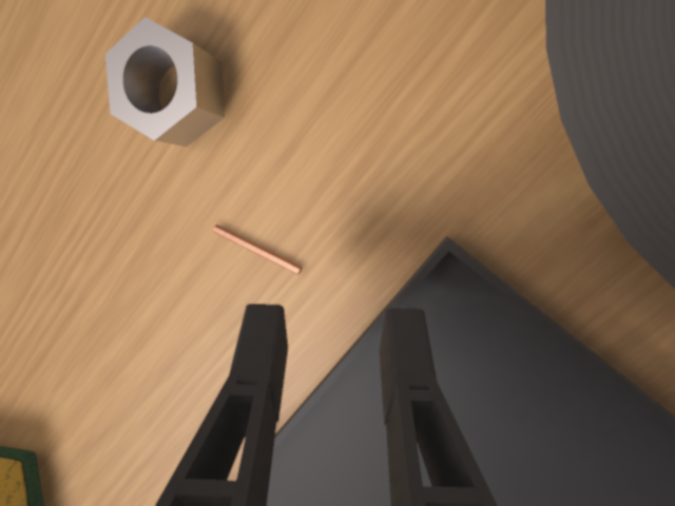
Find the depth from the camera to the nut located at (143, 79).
Maybe 13.3 centimeters.
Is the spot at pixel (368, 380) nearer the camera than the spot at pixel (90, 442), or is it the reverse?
The spot at pixel (368, 380).
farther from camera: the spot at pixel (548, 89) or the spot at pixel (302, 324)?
That would be the spot at pixel (302, 324).
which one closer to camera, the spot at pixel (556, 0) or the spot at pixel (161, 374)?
The closer one is the spot at pixel (556, 0).
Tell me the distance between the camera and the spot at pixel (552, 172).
Somewhere near 11.3 centimeters.
